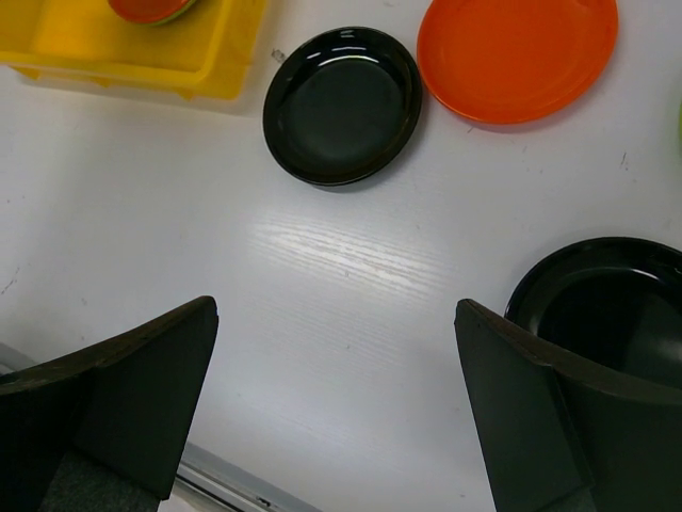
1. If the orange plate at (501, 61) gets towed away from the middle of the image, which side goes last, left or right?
Left.
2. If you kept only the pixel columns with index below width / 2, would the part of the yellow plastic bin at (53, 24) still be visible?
Yes.
